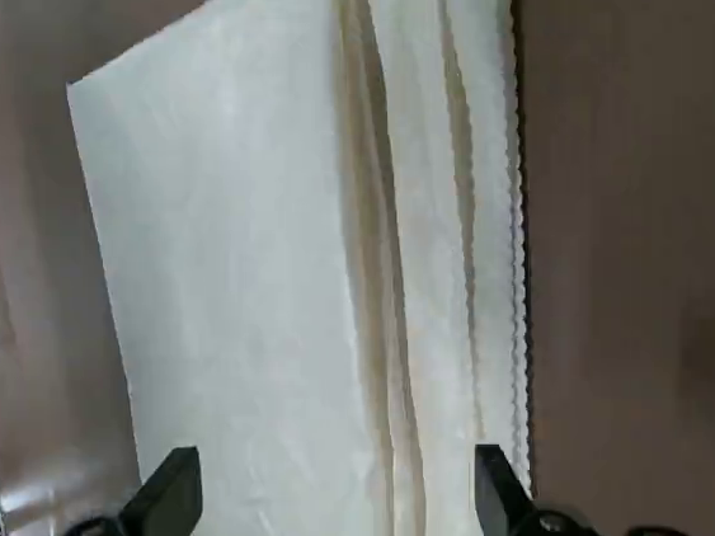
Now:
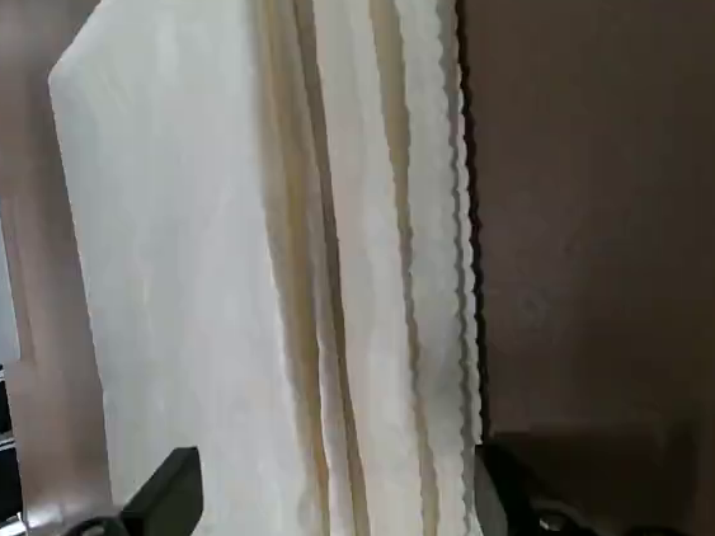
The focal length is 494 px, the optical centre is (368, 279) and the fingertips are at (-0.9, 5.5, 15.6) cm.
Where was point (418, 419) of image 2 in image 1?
[475, 413]
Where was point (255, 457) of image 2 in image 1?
[318, 440]
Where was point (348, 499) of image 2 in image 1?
[412, 475]
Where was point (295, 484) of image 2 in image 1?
[364, 458]
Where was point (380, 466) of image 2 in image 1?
[441, 450]
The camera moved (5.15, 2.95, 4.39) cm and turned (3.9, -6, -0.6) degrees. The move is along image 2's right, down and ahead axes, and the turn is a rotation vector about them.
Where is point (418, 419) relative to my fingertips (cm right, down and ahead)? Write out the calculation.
Match in image 1: (475, 413)
Lens distortion: small
With the camera's turn undone = (475, 413) rotated by (-3.9, 6, 0.6) degrees = (532, 456)
Parallax in x = 532 - 418 = 114 px
Pixels from centre = 532 - 368 = 164 px
Depth = (focal length × move right - pixels from centre × move ahead) / parallax = (494 × 5.15 - 164 × 4.39) / 114 = (2544.1 - 719.96) / 114 = 1824.14 / 114 = 16.0 cm
Right of the camera = (x - centre x) × depth / focal length = (418 - 368) × 16.0 / 494 = 1.6 cm
Down from the camera = (y - centre y) × depth / focal length = (419 - 279) × 16.0 / 494 = 4.5 cm
Offset = (right, down, depth) - fingertips = (1.6, 4.5, 16.0) - (-0.9, 5.5, 15.6) = (2.5, -1.0, 0.4) cm
Between the fingers? maybe
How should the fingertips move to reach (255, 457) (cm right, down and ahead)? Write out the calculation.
Match in image 1: (318, 440)
Lens distortion: small
With the camera's turn undone = (318, 440) rotated by (-3.9, 6, 0.6) degrees = (367, 477)
Parallax in x = 367 - 255 = 112 px
Pixels from centre = 367 - 368 = -1 px
Depth = (focal length × move right - pixels from centre × move ahead) / parallax = (494 × 5.15 - (-1) × 4.39) / 112 = (2544.1 - (-4.39)) / 112 = 2548.49 / 112 = 22.8 cm
Right of the camera = (x - centre x) × depth / focal length = (255 - 368) × 22.8 / 494 = -5.2 cm
Down from the camera = (y - centre y) × depth / focal length = (457 - 279) × 22.8 / 494 = 8.2 cm
Offset = (right, down, depth) - fingertips = (-5.2, 8.2, 22.8) - (-0.9, 5.5, 15.6) = (-4.3, 2.7, 7.2) cm
Between the fingers? no
